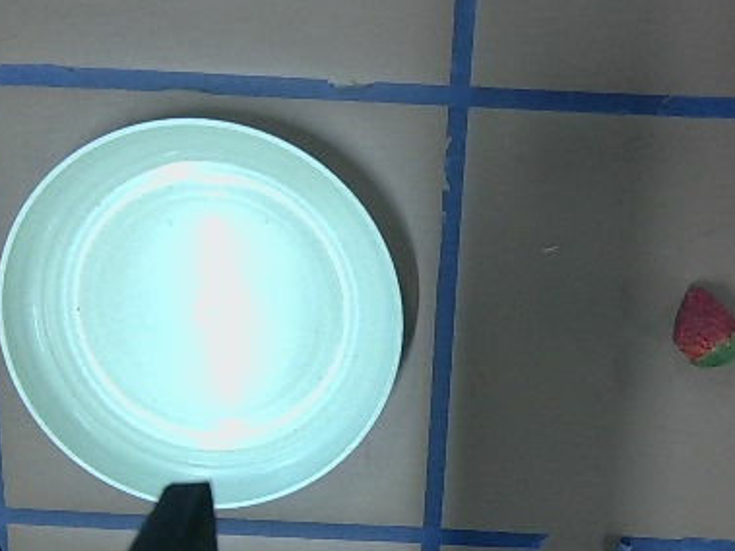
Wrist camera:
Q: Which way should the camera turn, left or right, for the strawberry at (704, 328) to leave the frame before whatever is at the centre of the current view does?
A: Left
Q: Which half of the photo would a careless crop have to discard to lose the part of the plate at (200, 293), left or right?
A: Left
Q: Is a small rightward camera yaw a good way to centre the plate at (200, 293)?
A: No
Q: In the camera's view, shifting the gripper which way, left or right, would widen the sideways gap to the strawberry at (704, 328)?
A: Left
